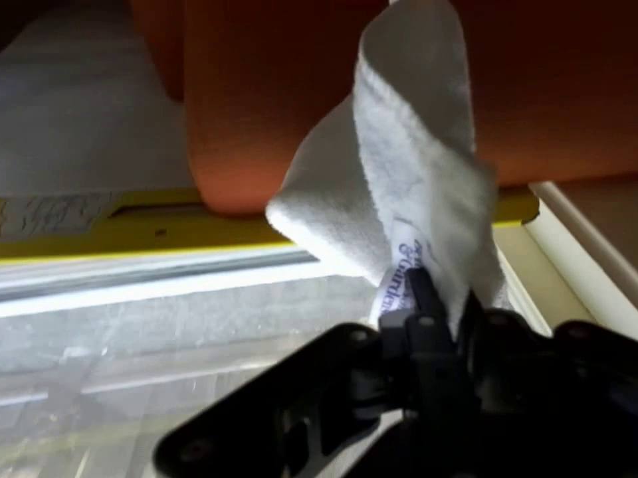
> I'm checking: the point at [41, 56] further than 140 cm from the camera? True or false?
false
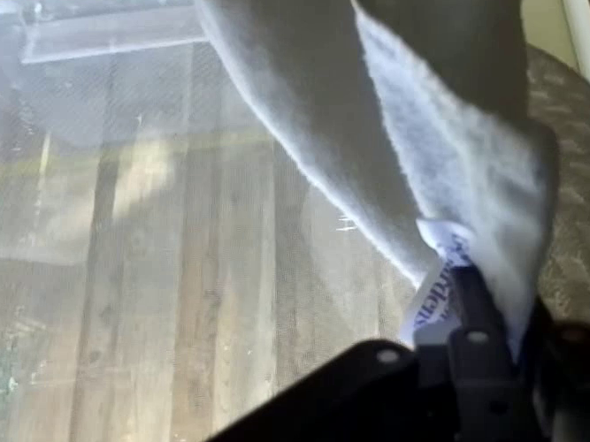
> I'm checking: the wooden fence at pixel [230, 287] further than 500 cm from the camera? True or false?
false
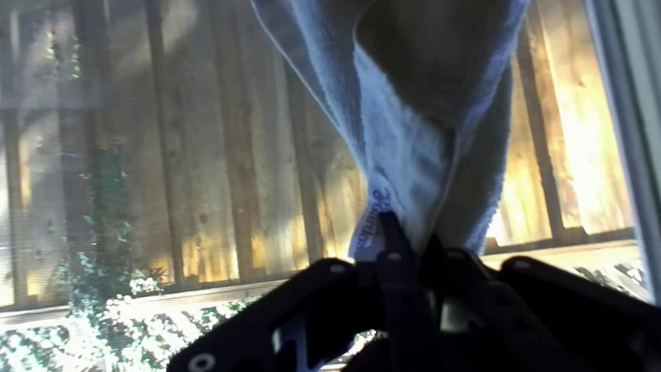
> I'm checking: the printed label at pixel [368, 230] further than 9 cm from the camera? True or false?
true
